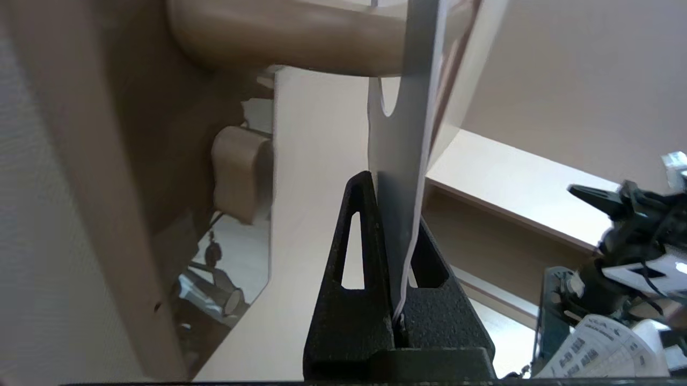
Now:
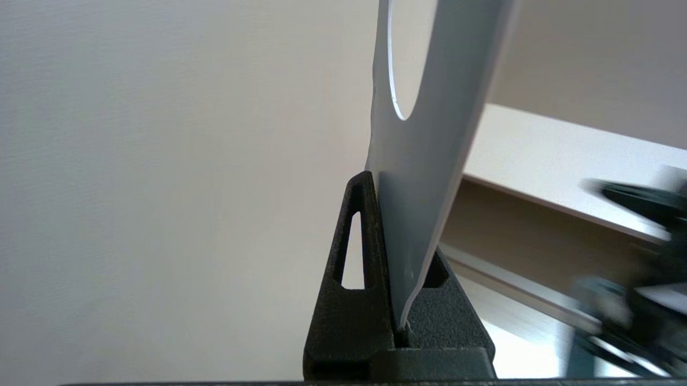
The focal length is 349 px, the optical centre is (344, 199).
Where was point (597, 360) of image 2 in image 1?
[567, 327]
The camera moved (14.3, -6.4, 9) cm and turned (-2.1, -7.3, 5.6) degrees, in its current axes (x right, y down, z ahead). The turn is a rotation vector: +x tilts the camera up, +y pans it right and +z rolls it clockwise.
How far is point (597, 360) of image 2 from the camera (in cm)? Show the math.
In image 1: (567, 327)
Lens distortion: small
Without the rotation = (567, 327) rotated by (2.1, 7.3, -5.6) degrees = (645, 298)
Shift in y = 298 - 360 = -62 px
Pixels from centre = 298 - 199 = 99 px
Depth = (focal length × move down - pixels from centre × move ahead) / shift = (349 × (-6.4) - 99 × 9) / (-62) = (-2233.6 - 891) / (-62) = -3124.6 / (-62) = 50.4 cm
